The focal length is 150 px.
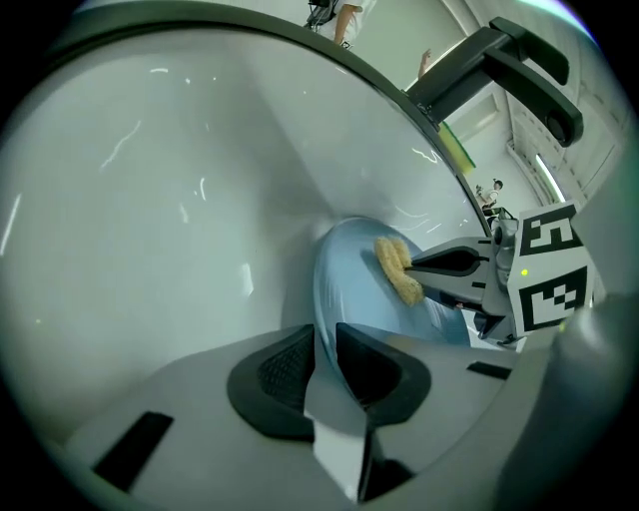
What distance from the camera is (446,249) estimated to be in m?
0.157

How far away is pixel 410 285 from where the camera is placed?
16.0cm

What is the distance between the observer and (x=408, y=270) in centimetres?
17.0

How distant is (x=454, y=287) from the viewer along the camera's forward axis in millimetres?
121
